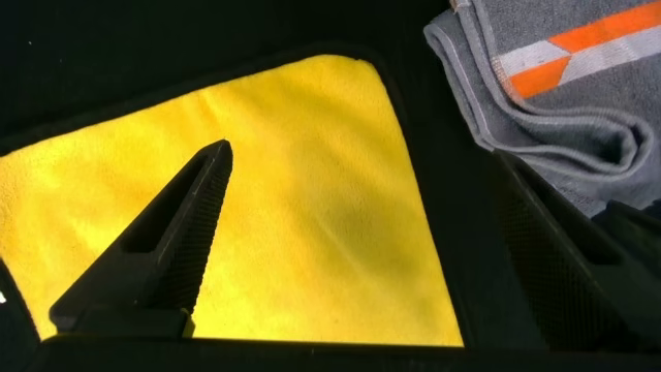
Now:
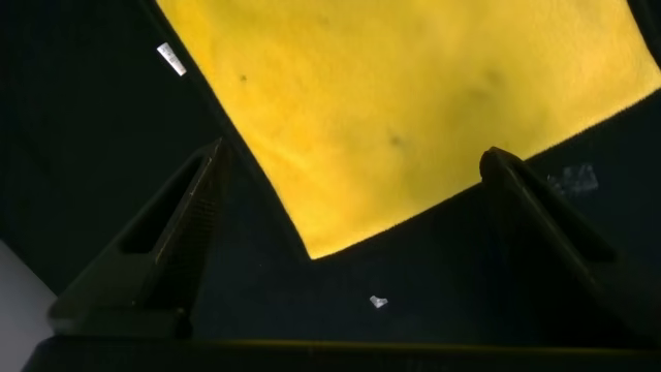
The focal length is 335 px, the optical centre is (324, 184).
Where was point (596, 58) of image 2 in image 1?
hidden
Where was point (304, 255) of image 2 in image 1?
out of view
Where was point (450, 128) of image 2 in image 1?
out of view
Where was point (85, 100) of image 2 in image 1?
out of view
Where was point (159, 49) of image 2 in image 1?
out of view
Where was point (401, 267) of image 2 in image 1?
out of view
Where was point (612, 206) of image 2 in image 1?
out of view
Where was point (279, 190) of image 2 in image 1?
out of view
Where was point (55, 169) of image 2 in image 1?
out of view
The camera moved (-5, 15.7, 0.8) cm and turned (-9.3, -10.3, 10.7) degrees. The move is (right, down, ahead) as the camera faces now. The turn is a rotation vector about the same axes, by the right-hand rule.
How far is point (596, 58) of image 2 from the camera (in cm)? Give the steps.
Same point in image 1: hidden, so can't triangulate
Depth by eye ≈ 23.7 cm
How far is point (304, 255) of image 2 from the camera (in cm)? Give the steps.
Same point in image 1: out of view, so can't triangulate
Depth by eye ≈ 28.9 cm
